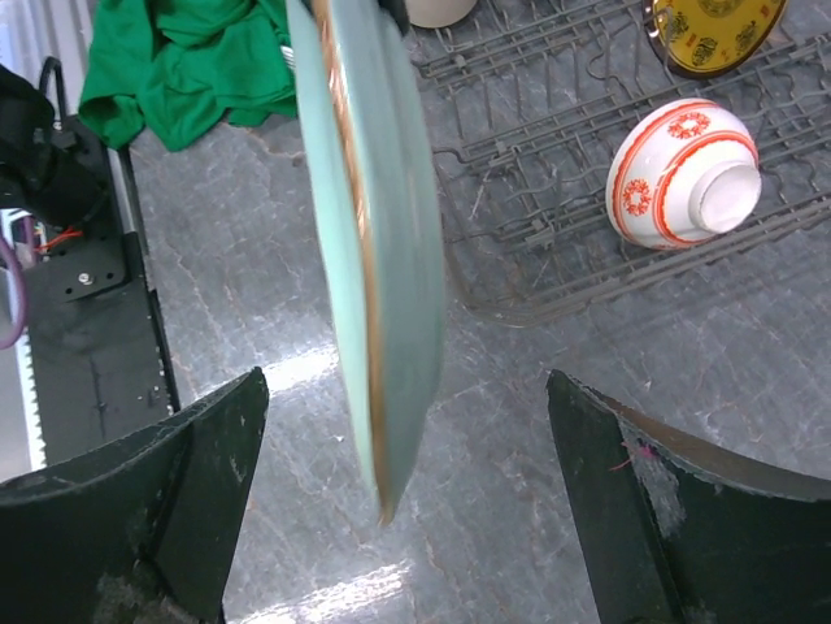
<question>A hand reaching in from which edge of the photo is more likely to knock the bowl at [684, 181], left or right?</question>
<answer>right</answer>
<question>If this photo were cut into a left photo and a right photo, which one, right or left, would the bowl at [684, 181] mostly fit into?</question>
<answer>right</answer>
